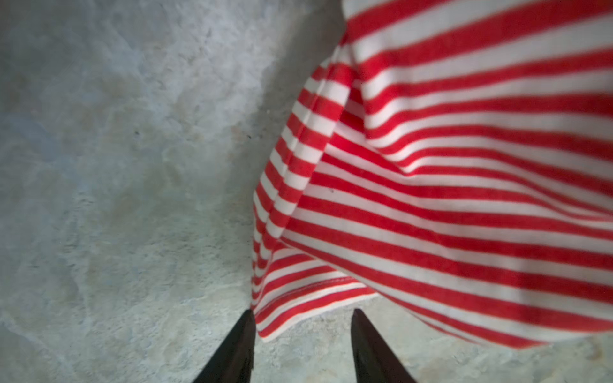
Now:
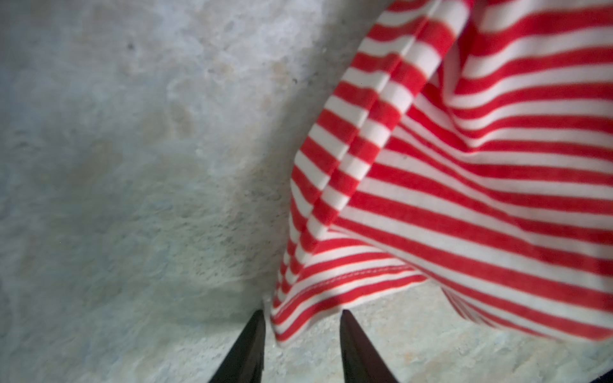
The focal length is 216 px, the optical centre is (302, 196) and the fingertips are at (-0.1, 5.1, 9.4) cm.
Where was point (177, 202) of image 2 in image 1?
[178, 230]
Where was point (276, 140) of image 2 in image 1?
[242, 180]
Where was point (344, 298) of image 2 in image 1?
[316, 303]
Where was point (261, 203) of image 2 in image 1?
[238, 228]
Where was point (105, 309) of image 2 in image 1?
[139, 306]
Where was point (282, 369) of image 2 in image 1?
[276, 362]
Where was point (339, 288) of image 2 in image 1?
[308, 295]
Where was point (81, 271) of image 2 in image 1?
[122, 280]
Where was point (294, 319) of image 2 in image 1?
[271, 319]
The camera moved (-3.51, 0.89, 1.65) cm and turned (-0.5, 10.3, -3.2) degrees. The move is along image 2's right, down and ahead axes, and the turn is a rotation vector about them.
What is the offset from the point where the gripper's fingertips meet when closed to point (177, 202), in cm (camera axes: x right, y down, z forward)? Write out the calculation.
In image 1: (178, 230)
Lens distortion: small
Without the rotation = (178, 230) rotated by (0.5, -10.3, 3.2) degrees = (118, 223)
Parallax in x = 118 - 177 = -59 px
Pixels from centre = 118 - 302 = -184 px
Depth = (focal length * move right - pixels from centre * move ahead) / parallax = (216 * (-3.51) - (-184) * 1.65) / (-59) = (-758.16 - (-303.6)) / (-59) = -454.56 / (-59) = 7.7 cm
Right of the camera = (x - centre x) * depth / focal length = (177 - 302) * 7.7 / 216 = -4.5 cm
Down from the camera = (y - centre y) * depth / focal length = (202 - 196) * 7.7 / 216 = 0.2 cm
From the fingertips = (right, down, depth) - fingertips = (-4.5, 0.2, 7.7) - (-0.1, 5.1, 9.4) = (-4.4, -4.9, -1.7) cm
Between the fingers? no
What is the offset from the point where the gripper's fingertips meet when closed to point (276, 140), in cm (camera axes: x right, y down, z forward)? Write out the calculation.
In image 1: (242, 180)
Lens distortion: small
Without the rotation = (242, 180) rotated by (0.5, -10.3, 3.2) degrees = (199, 172)
Parallax in x = 199 - 276 = -77 px
Pixels from centre = 199 - 302 = -103 px
Depth = (focal length * move right - pixels from centre * move ahead) / parallax = (216 * (-3.51) - (-103) * 1.65) / (-77) = (-758.16 - (-169.95)) / (-77) = -588.21 / (-77) = 7.6 cm
Right of the camera ≈ -0.9 cm
Down from the camera ≈ -1.8 cm
From the fingertips = (right, down, depth) - fingertips = (-0.9, -1.8, 7.6) - (-0.1, 5.1, 9.4) = (-0.8, -6.9, -1.8) cm
Between the fingers? no
